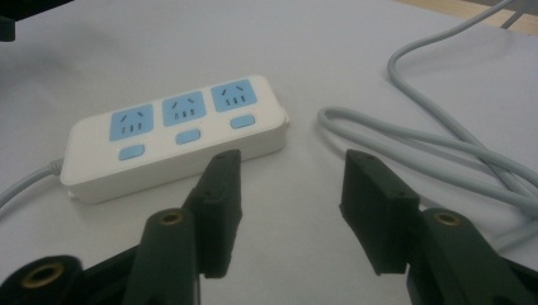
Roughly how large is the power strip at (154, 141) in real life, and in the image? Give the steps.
Actual size ≈ 16.1 cm
Endpoints: (64, 168), (279, 106)
Size in pixels = √((279 − 64)² + (168 − 106)²) = 224 px
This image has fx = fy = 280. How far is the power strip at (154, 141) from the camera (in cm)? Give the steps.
Depth = focal length × actual size ÷ size in pixels = 280 × 16.1 ÷ 224 = 20.1 cm
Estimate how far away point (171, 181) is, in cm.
21.0
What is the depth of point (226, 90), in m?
0.232
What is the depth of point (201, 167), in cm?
20.8
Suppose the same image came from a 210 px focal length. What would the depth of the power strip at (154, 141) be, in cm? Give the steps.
Depth = focal length × actual size ÷ size in pixels = 210 × 16.1 ÷ 224 = 15.1 cm
